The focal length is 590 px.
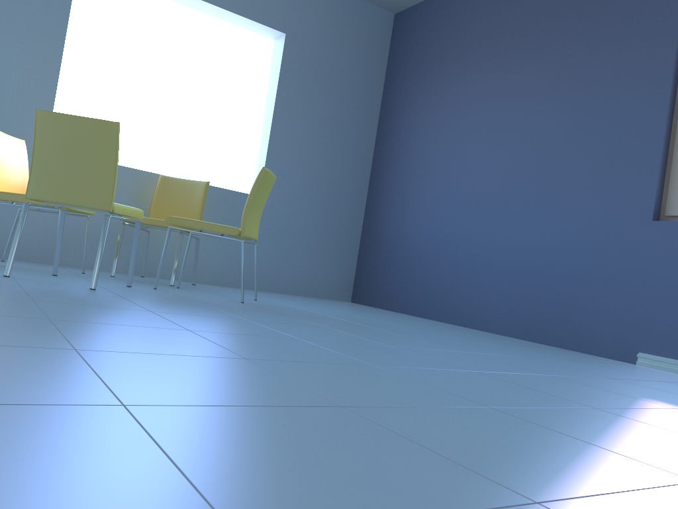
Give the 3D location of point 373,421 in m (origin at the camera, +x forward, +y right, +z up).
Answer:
(0.90, 0.05, -0.26)

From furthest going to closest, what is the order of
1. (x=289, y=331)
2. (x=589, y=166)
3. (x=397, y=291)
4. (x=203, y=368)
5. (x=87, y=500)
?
(x=397, y=291) → (x=589, y=166) → (x=289, y=331) → (x=203, y=368) → (x=87, y=500)

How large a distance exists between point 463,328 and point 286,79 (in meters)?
2.32

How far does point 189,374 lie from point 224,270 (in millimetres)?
3353

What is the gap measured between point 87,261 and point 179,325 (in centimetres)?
244

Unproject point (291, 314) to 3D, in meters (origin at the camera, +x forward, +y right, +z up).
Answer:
(2.72, -0.22, -0.28)

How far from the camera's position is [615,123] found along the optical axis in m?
3.15

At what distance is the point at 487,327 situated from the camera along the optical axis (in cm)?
368

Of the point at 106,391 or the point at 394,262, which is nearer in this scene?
the point at 106,391

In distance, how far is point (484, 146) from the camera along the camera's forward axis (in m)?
3.93

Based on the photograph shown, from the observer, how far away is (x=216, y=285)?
4.31 meters

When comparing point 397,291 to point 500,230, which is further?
point 397,291

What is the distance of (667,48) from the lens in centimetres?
297

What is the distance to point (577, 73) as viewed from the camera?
134 inches

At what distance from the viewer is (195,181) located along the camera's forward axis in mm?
3922

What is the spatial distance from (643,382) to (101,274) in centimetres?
290

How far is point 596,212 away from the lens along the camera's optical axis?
3.17m

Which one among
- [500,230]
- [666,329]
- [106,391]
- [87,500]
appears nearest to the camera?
[87,500]

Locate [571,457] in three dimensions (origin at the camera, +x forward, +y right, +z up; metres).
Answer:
(0.86, 0.34, -0.30)

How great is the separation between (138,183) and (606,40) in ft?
9.90

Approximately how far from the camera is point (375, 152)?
16.4 feet

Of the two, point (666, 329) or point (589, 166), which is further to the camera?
point (589, 166)

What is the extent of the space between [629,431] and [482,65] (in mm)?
3391
